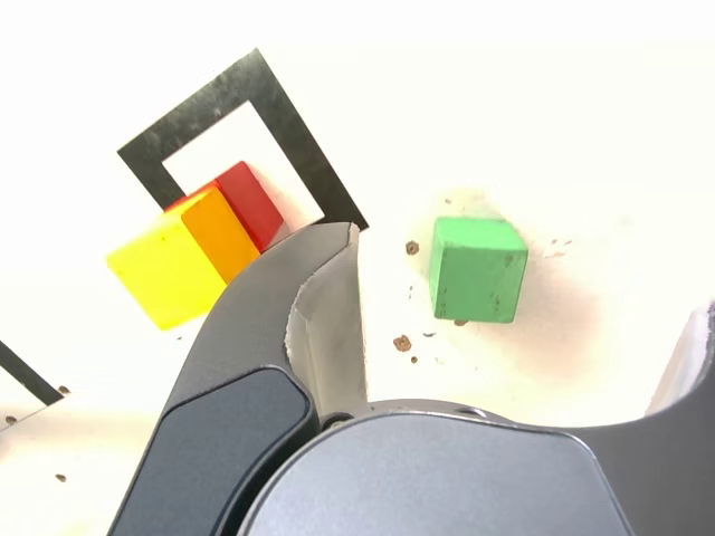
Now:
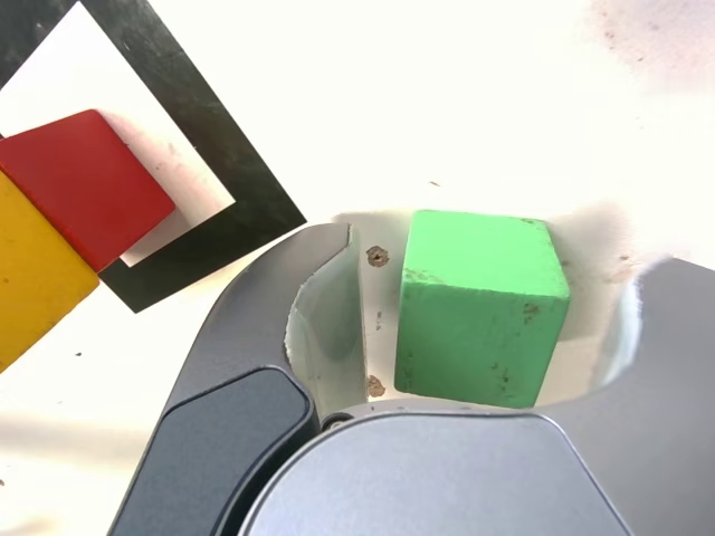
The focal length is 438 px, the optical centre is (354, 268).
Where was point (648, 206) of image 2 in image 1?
[563, 210]
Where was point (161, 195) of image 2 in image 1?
[277, 213]
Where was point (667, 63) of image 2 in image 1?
[563, 137]
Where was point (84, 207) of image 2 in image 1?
[251, 214]
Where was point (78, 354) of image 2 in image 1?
[179, 338]
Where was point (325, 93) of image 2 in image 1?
[388, 151]
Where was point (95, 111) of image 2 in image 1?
[243, 162]
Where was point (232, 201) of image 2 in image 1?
[323, 215]
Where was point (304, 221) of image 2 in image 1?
[366, 226]
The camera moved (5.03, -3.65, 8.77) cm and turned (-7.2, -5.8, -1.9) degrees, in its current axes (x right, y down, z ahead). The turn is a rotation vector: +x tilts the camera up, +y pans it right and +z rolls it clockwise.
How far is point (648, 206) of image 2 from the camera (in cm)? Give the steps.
In image 1: (563, 210)
Lens distortion: small
With the camera's turn undone = (563, 210) rotated by (7.2, 5.8, 1.9) degrees = (630, 156)
Disparity in y = 156 - 206 = -50 px
Pixels from centre = 156 - 268 = -112 px
Depth = (focal length · move down - pixels from centre · move ahead) / disparity = (438 · (-3.65) - (-112) · 8.77) / (-50) = (-1598.7 - (-982.24)) / (-50) = -616.46 / (-50) = 12.3 cm
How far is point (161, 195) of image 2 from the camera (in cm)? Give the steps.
In image 1: (277, 213)
Lens distortion: small
With the camera's turn undone = (277, 213) rotated by (7.2, 5.8, 1.9) degrees = (324, 155)
Disparity in x = 324 - 161 = 163 px
Pixels from centre = 324 - 354 = -30 px
Depth = (focal length · move right - pixels from centre · move ahead) / disparity = (438 · 5.03 - (-30) · 8.77) / 163 = (2203.14 - (-263.1)) / 163 = 2466.24 / 163 = 15.1 cm
